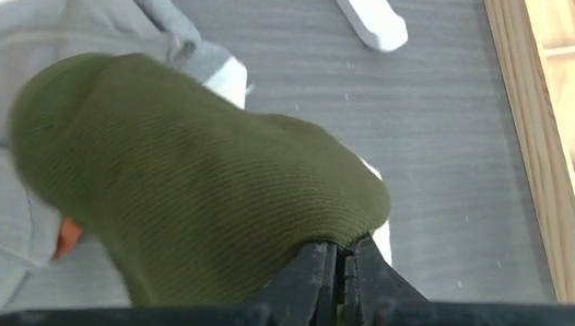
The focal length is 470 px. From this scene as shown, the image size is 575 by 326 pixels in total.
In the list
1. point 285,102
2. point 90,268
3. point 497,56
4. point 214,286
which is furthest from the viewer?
point 497,56

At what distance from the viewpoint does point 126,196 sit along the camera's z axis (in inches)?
5.95

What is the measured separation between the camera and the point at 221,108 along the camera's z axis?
164 mm

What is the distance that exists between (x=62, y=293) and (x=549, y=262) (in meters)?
0.391

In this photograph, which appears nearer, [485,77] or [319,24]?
[319,24]

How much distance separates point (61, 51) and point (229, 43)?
0.415ft

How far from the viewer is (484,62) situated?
0.416 meters

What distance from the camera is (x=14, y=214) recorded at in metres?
0.276

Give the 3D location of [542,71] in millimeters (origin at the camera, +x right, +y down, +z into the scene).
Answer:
(214, -77, 374)

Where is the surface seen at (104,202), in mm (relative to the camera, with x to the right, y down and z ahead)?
(-57, 13, 156)

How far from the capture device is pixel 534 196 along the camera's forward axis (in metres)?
0.409

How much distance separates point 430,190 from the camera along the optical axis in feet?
1.264

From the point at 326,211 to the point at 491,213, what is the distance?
0.319 meters

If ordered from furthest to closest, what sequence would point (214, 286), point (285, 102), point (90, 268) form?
point (285, 102)
point (90, 268)
point (214, 286)

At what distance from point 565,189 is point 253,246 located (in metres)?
0.345

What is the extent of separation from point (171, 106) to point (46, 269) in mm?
206

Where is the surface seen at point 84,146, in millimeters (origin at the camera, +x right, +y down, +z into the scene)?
(-66, -5, 163)

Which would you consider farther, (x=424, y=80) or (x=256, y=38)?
(x=424, y=80)

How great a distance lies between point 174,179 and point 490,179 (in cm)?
33.4

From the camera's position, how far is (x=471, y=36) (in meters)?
0.416

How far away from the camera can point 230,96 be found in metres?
0.336

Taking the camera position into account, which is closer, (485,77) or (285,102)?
(285,102)

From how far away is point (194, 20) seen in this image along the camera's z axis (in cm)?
35.6
